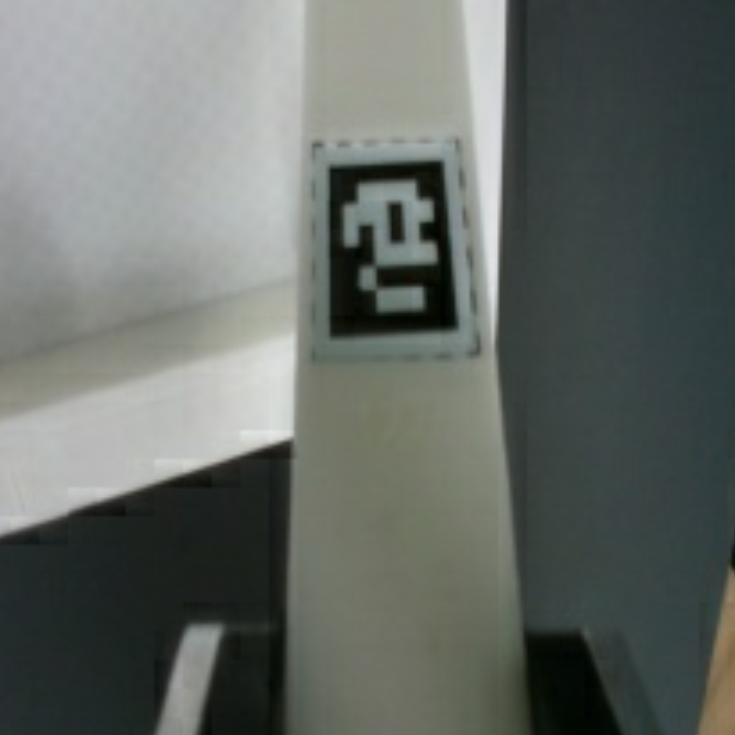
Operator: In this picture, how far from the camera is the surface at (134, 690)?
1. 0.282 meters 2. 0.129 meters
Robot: 1
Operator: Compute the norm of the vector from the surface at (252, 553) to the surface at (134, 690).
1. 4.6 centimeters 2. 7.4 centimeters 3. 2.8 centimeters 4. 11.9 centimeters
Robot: 2
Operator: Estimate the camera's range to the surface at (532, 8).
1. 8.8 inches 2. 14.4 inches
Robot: 1
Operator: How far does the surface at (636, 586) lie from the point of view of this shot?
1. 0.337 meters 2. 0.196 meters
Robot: 1
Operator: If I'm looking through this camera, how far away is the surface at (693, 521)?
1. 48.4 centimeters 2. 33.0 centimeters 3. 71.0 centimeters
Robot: 2
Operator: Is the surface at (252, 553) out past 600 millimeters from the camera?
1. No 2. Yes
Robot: 1
